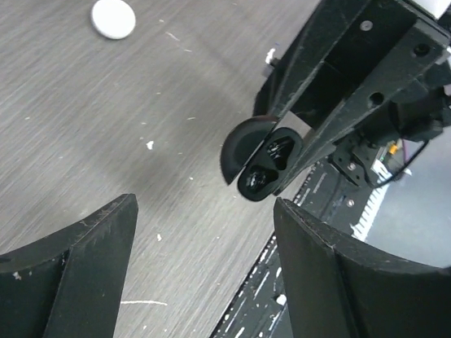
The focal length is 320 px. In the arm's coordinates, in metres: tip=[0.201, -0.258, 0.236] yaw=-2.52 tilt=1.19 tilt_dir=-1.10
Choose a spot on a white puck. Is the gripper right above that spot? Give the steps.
White puck: pixel (113, 17)
Where the gripper would land: (131, 232)
Offset right in the image ≈ -0.045 m
Offset up in the image ≈ 0.243 m
Image right, in the arm's axes = (cos(yaw), sin(yaw)) = (cos(-2.52), sin(-2.52)) = (-0.813, -0.582)
Image up, in the arm's axes = (-sin(yaw), cos(yaw)) = (0.582, -0.813)
Move = offset right × image right + offset up × image up = -0.045 × (-0.813, -0.582) + 0.243 × (0.582, -0.813) = (0.178, -0.171) m
Goal = tip + move = (0.201, -0.258) + (0.178, -0.171) = (0.379, -0.429) m
Length of the move = √(0.178² + (-0.171)²) = 0.247 m
Lined up (within 0.02 m)? 0.247 ≥ 0.02, so no
